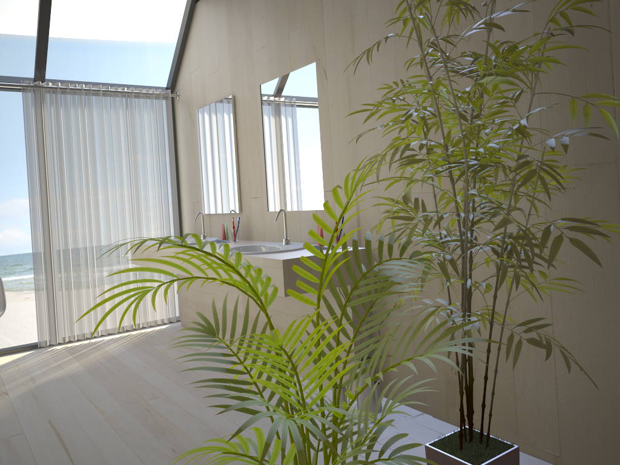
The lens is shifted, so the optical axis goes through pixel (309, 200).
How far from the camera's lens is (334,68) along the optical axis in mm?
2972

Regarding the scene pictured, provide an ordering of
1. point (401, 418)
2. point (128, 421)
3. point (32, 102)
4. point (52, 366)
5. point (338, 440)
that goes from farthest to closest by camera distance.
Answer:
point (32, 102) > point (52, 366) > point (128, 421) > point (401, 418) > point (338, 440)

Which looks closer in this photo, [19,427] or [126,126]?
[19,427]

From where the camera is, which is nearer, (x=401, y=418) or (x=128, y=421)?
(x=401, y=418)

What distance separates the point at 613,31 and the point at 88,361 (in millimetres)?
3679

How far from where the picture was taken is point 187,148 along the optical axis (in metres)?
4.74

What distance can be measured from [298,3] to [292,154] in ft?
2.98

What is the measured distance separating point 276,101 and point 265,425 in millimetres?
1962

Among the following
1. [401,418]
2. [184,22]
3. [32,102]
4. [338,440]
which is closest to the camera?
[338,440]

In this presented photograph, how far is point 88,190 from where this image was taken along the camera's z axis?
4.38 m

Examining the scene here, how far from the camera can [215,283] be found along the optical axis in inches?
161

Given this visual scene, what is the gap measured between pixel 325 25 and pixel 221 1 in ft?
4.54

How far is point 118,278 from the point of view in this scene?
4.50m

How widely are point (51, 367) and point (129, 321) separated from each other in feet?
2.93

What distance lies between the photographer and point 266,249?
3284 mm

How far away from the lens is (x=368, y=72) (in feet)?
9.01

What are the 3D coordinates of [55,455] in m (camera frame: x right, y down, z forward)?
(-1.12, 1.12, 2.35)

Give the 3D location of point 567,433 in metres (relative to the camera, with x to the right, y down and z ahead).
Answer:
(0.94, 0.85, 1.97)

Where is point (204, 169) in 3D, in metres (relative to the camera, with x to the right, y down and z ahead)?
(-0.87, -0.25, 4.41)

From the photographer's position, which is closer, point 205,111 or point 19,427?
point 19,427

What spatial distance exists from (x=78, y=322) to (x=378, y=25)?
131 inches

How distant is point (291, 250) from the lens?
9.45 feet

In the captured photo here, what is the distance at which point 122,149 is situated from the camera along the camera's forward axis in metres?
4.60
